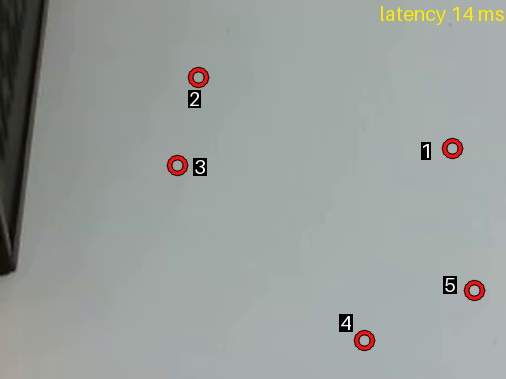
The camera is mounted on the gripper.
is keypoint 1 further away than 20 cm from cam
Yes.
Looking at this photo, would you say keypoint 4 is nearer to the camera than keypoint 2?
Yes.
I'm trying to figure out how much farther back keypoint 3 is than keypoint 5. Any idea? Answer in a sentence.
Along the depth axis, keypoint 3 lies beyond keypoint 5 by 5.5 cm.
